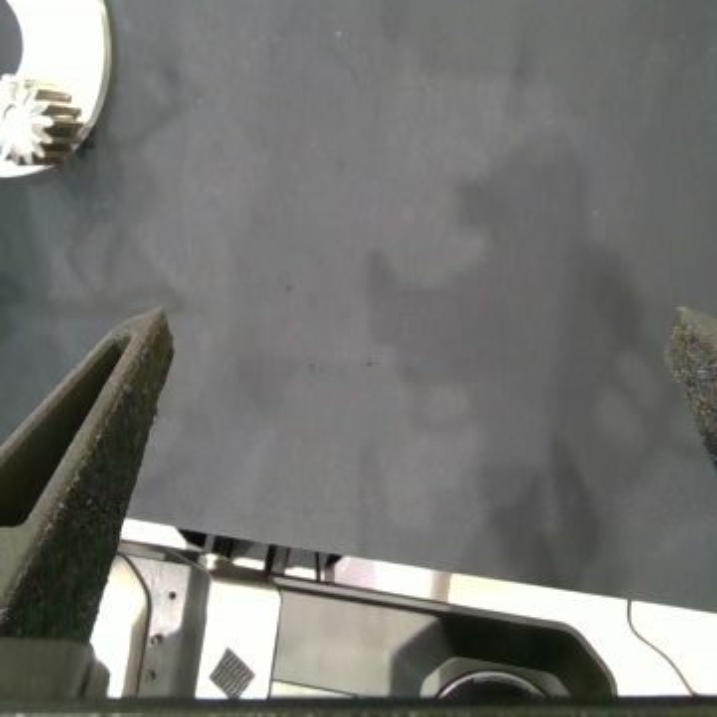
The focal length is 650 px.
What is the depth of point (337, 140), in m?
0.314
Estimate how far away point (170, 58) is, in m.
0.320
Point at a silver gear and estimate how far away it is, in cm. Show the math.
Location: (34, 128)
Edge pixels: (30, 80), (30, 164)
Span in pixels = 164 - 80 = 84 px
True span ≈ 3.9 cm
Depth = focal length * true span / span in pixels = 650 * 3.9 / 84 = 30.2 cm
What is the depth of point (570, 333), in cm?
31.8
